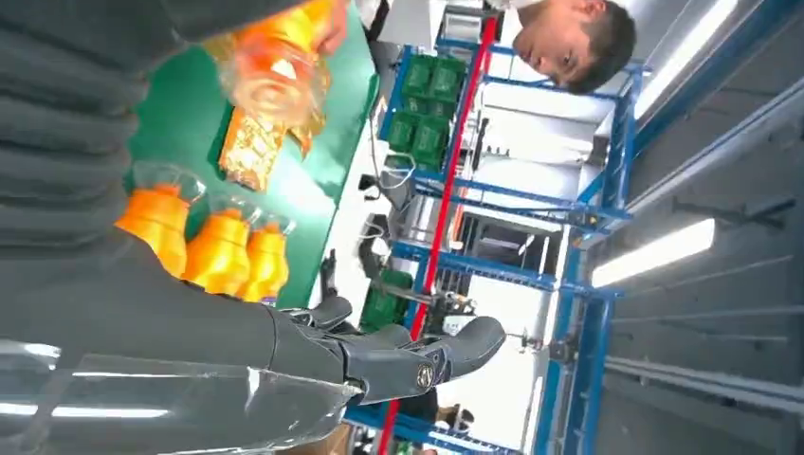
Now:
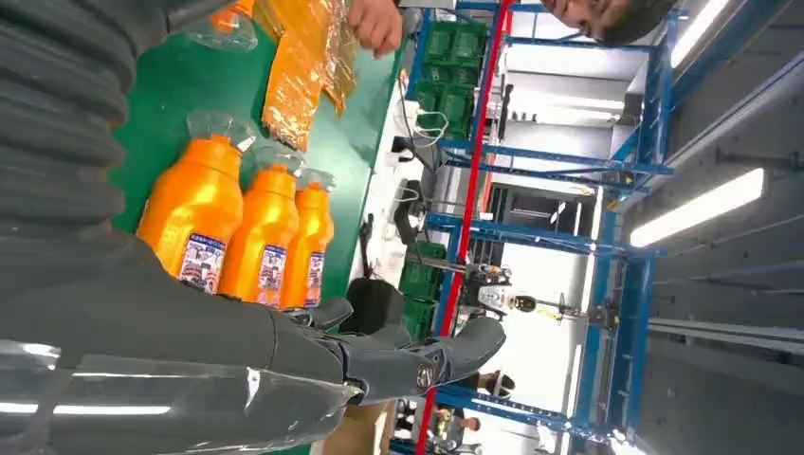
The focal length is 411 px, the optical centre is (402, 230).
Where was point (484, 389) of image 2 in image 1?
[443, 422]
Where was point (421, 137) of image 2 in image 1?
[389, 177]
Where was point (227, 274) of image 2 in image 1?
hidden
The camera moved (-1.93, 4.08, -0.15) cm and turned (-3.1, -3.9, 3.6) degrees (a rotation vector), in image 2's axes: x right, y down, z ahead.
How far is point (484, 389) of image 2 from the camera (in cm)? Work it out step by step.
Match in image 1: (443, 422)
Lens distortion: small
Without the rotation = (443, 422) rotated by (3.1, 3.9, -3.6) degrees = (481, 394)
Shift in y = 394 - 389 = 5 px, too small to triangulate
Estimated depth ≈ 310.1 cm
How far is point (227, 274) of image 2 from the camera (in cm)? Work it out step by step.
Match in image 1: hidden, so can't triangulate
Estimated depth ≈ 43.9 cm
